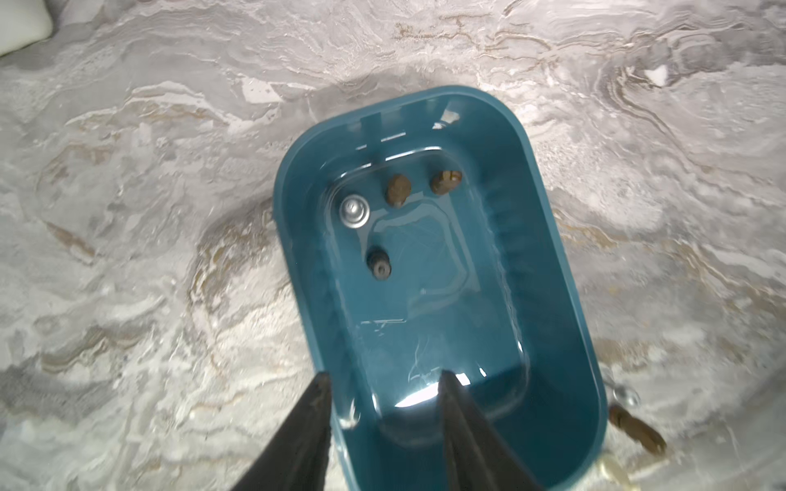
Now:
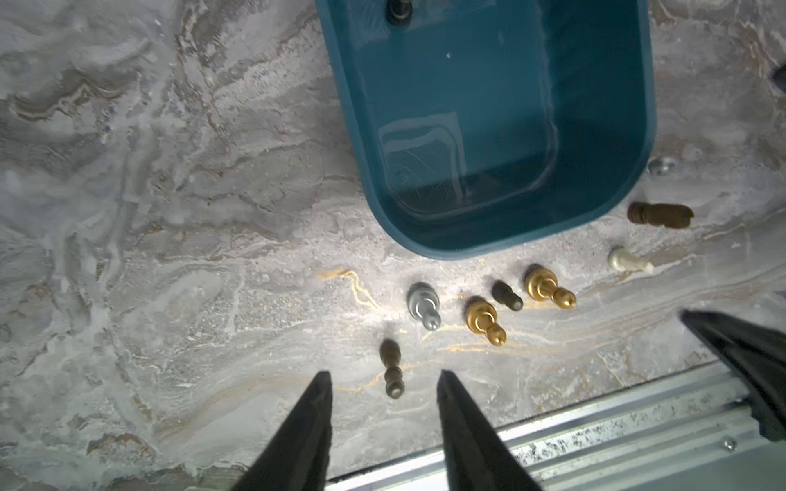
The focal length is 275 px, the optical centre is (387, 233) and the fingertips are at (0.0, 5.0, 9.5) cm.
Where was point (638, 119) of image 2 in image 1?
[590, 390]
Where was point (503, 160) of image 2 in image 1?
[483, 379]
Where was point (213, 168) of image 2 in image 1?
[212, 404]
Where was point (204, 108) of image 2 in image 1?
[207, 350]
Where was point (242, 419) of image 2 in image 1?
out of view
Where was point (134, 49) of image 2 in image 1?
[151, 305]
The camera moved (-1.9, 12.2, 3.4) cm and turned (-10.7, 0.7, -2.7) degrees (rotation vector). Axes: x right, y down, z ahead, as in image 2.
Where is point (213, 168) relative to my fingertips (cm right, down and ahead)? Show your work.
In image 1: (212, 404)
Lens distortion: small, but non-square pixels can throw off triangulation
Depth by eye ≈ 20.1 cm
Right of the camera ≈ -12.8 cm
Down from the camera ≈ -4.4 cm
From the fingertips = (right, down, depth) − fingertips = (-12.8, -4.4, 20.1) − (0.0, 5.0, 9.5) = (-12.8, -9.4, 10.6) cm
Between the fingers? no
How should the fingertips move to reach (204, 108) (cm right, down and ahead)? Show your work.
In image 1: (207, 350)
Lens distortion: small, but non-square pixels can throw off triangulation
Depth by eye ≈ 19.6 cm
Right of the camera ≈ -13.1 cm
Down from the camera ≈ -8.3 cm
From the fingertips = (right, down, depth) − fingertips = (-13.1, -8.3, 19.6) − (0.0, 5.0, 9.5) = (-13.1, -13.3, 10.1) cm
Between the fingers? no
